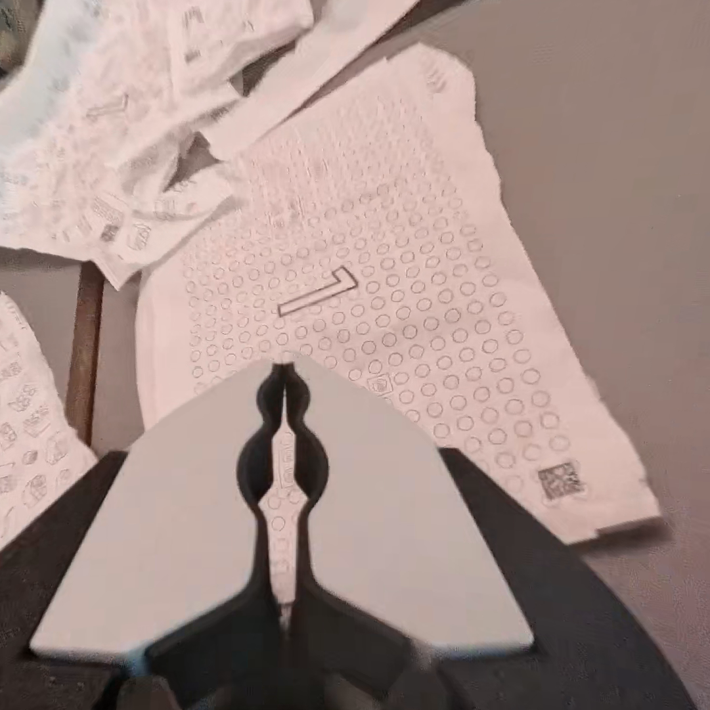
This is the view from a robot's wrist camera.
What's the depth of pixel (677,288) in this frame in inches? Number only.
8.0

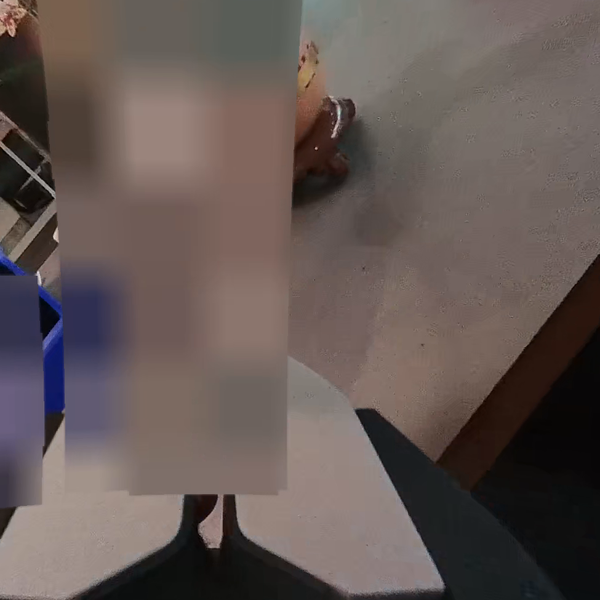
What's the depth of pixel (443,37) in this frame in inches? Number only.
13.8

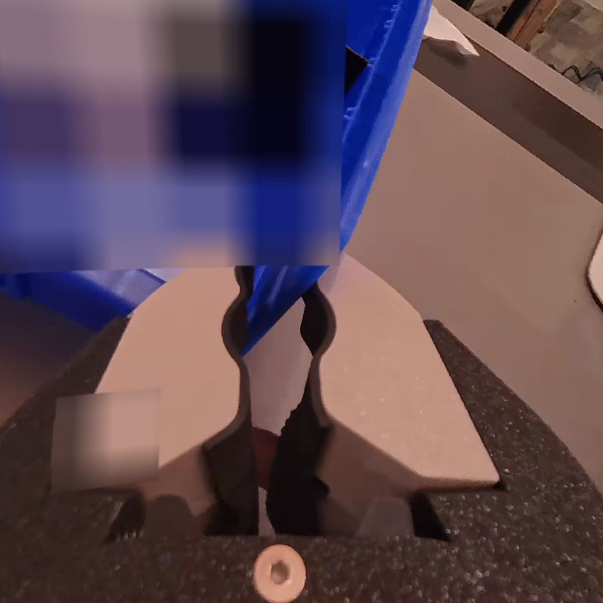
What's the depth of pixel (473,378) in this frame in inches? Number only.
3.3

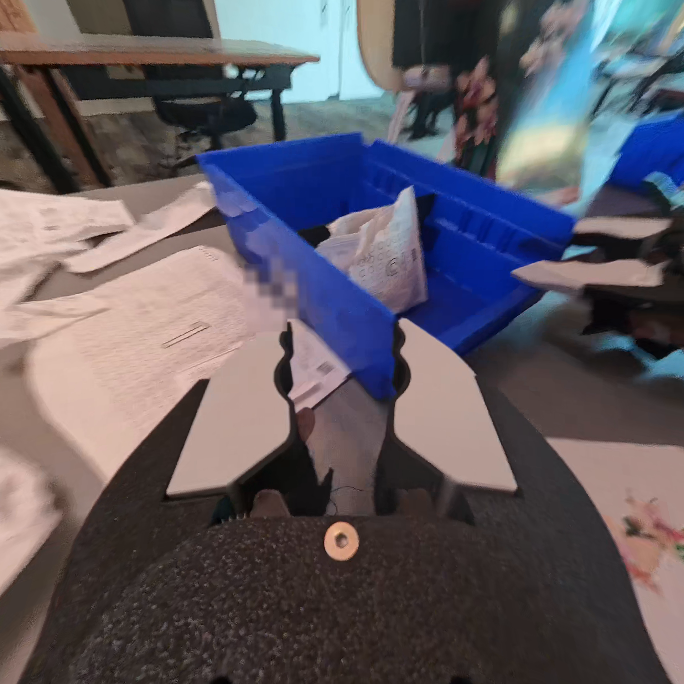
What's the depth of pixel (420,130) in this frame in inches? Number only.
94.1

